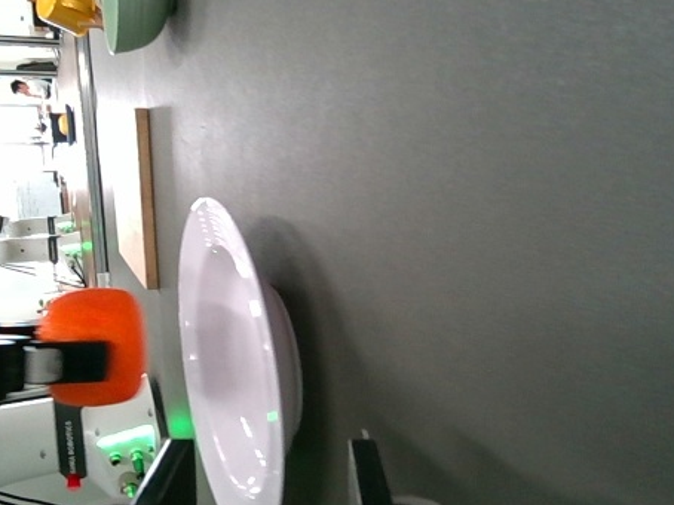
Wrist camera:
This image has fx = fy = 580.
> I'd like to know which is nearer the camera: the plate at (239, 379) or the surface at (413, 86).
The surface at (413, 86)
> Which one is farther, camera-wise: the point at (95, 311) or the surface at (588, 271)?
The point at (95, 311)
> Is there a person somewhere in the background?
Yes, there is.
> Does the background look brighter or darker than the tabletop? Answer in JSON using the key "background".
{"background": "brighter"}
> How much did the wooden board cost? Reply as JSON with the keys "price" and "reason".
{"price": null, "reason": "The photo can't show what it cost"}
